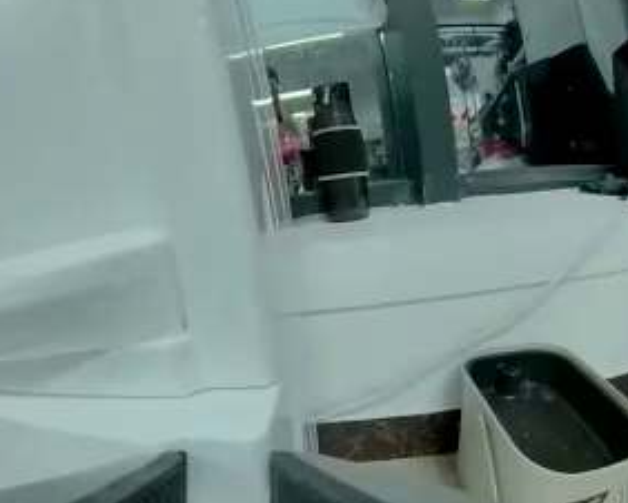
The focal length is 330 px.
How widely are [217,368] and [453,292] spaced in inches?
16.26

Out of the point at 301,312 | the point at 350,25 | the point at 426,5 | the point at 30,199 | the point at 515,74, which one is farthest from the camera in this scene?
the point at 515,74

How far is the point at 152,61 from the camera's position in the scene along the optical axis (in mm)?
87

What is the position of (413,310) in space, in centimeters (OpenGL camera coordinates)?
(13.6, -7.8, -46.4)

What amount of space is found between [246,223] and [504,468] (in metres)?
0.38

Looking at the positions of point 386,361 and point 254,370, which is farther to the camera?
point 386,361

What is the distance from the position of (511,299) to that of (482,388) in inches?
5.20

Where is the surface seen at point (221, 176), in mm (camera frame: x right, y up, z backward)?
(-26, 22, -95)

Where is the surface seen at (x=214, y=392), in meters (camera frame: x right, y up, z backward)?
(-0.035, -0.052, -0.114)

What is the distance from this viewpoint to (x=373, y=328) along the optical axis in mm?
466

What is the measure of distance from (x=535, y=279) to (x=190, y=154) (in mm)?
516

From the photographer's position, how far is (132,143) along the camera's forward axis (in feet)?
0.36

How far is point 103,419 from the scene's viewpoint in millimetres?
102

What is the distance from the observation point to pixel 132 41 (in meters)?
0.09

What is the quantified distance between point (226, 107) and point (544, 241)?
19.97 inches

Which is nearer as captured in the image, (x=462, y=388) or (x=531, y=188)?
(x=462, y=388)

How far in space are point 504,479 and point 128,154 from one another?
432 mm

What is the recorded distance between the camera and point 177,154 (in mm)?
93

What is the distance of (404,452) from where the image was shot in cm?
50.8

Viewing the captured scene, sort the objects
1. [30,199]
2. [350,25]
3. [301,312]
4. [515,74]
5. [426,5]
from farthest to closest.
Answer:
[515,74] > [350,25] > [426,5] > [301,312] > [30,199]

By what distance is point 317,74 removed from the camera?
744mm

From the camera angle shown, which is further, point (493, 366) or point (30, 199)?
point (493, 366)

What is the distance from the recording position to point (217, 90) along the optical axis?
9.1 cm
